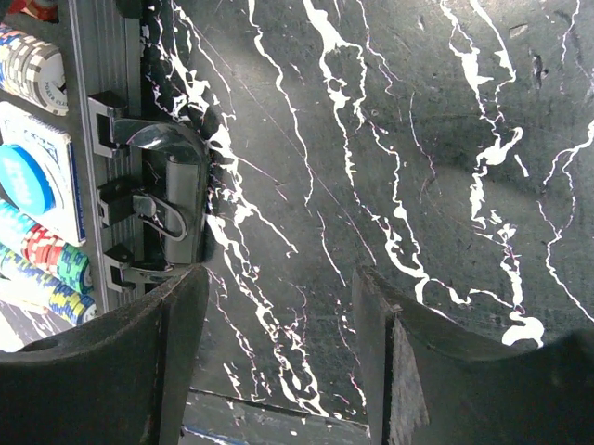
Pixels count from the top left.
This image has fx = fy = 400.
From where the picture was taken, point x=106, y=86 is about 9.3 inches away.
Taking depth into account, point x=52, y=251 and point x=40, y=267 are 0.9 inches apart.
Going straight from point x=420, y=353 to point x=473, y=31 covers 5.9 inches.
